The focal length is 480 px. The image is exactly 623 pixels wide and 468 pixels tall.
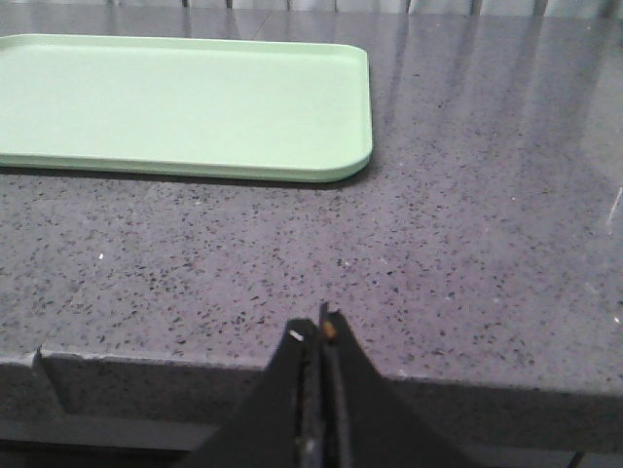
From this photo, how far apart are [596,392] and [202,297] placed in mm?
150

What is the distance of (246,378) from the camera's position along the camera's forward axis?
0.573 ft

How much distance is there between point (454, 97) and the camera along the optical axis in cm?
39.9

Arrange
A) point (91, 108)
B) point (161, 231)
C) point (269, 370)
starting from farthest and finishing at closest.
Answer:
point (91, 108)
point (161, 231)
point (269, 370)

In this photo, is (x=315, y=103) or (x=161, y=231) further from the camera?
(x=315, y=103)

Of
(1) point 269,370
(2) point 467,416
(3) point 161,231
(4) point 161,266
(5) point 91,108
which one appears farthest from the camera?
(5) point 91,108

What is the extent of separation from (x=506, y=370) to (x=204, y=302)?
0.387 feet

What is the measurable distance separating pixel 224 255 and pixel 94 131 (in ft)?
0.541

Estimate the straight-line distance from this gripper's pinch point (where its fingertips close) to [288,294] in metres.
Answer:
0.087

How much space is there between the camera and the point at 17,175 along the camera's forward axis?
0.283 m

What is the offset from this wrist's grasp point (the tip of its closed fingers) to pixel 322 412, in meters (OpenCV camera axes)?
(0.000, 0.007, -0.017)

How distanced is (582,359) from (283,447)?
15.4cm

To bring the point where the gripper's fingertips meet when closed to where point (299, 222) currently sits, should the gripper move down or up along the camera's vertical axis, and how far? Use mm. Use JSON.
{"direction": "up", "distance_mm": 32}

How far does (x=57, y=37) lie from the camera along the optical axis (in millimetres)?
490

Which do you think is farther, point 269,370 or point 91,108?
point 91,108

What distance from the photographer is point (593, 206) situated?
263mm

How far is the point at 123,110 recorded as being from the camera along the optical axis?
35.3 centimetres

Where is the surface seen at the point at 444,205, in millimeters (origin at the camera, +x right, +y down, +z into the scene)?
(74, -10, 262)

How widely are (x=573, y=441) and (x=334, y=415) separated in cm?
14.6

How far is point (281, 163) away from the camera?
0.297 meters

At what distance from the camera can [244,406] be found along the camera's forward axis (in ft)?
0.253

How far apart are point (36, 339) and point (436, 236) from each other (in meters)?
0.179

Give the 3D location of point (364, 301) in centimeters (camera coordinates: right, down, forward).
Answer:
(2.3, 3.3, 20.0)

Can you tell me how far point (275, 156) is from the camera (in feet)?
0.997

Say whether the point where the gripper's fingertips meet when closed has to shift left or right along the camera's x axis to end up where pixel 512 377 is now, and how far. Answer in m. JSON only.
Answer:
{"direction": "right", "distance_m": 0.069}

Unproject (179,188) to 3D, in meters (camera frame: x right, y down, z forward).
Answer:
(-0.073, -0.019, 0.273)

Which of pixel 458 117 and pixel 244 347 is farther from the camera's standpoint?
pixel 458 117
